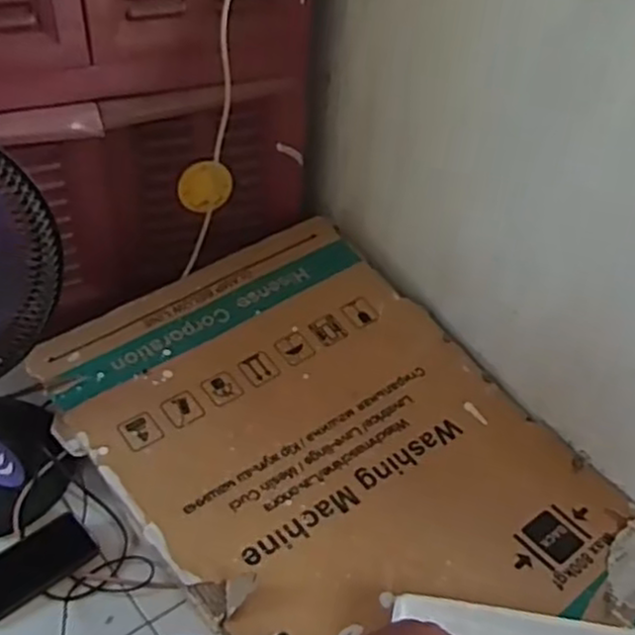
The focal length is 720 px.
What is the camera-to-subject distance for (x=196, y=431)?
1.058m

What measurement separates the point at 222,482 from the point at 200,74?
624 mm

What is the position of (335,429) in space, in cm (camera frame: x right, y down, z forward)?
(2.8, 17.4, 109.7)

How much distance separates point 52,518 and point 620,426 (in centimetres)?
82.8

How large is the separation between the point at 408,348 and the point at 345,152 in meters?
0.392

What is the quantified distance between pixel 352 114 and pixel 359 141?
1.88 inches

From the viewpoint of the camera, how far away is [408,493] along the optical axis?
103.9cm

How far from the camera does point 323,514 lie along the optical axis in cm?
99.5

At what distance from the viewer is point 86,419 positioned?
105.4cm

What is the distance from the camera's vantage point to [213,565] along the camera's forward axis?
91.8 centimetres

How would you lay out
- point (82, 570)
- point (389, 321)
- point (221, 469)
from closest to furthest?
point (82, 570) → point (221, 469) → point (389, 321)

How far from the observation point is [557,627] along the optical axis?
837 mm

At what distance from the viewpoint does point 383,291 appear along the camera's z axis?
128.3cm

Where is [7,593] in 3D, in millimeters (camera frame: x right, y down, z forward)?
(-388, 347, 883)

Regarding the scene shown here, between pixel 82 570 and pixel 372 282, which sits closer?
pixel 82 570

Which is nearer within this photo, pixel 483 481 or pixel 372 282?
pixel 483 481

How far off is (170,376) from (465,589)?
531mm

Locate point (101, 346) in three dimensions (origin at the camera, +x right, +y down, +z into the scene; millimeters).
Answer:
(-337, 49, 1139)

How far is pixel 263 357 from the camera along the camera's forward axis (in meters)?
1.156

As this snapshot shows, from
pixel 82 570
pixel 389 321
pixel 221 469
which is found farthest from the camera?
pixel 389 321

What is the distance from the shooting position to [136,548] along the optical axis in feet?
3.119

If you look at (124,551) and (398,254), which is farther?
(398,254)

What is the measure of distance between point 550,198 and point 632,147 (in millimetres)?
139
